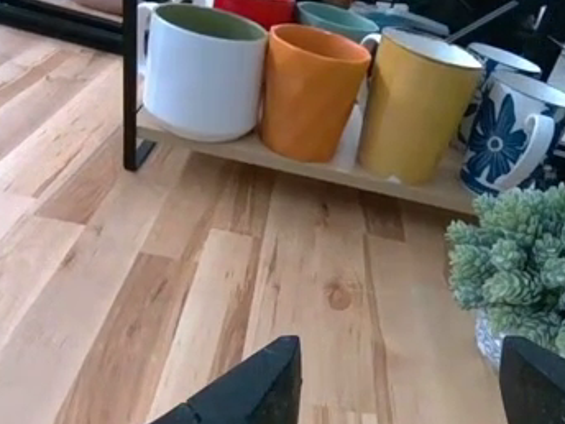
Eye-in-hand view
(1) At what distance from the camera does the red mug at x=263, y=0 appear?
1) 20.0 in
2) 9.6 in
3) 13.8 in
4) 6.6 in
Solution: 1)
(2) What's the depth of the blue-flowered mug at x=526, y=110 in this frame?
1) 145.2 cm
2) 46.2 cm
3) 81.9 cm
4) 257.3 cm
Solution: 2)
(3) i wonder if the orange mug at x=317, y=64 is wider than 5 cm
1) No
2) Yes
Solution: 2)
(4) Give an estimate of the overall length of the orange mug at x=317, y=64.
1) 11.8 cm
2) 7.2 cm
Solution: 1)
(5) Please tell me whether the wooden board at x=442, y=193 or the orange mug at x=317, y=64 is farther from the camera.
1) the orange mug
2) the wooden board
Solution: 2)
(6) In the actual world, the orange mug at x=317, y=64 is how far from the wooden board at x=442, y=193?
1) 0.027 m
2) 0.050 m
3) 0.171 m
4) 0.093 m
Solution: 3)
